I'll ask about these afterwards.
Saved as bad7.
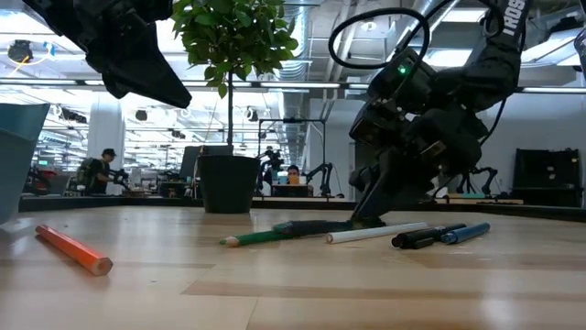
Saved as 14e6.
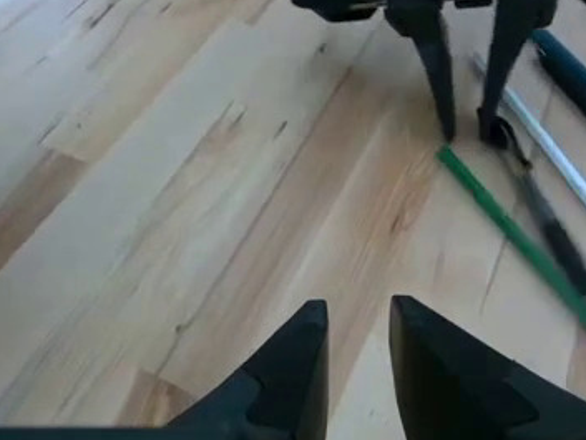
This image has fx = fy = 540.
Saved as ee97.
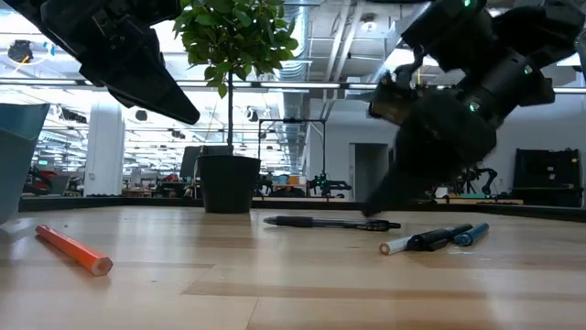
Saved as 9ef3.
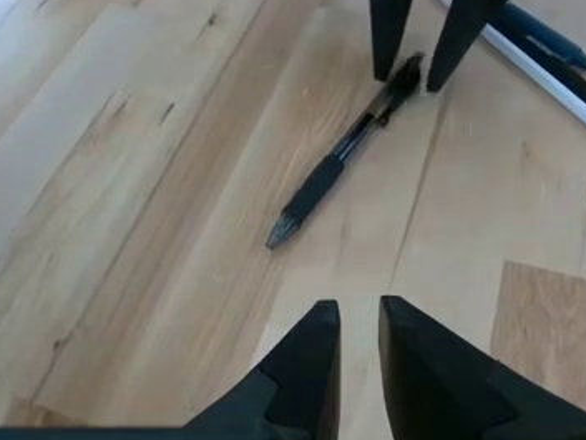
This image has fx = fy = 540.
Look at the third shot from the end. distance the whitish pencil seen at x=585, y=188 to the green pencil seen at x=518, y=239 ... 5.2 cm
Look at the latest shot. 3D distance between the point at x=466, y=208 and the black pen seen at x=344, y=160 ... 6.2 cm
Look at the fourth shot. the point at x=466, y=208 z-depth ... 24.3 cm
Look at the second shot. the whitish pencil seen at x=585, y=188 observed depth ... 28.8 cm
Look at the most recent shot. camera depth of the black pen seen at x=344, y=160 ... 26.0 cm
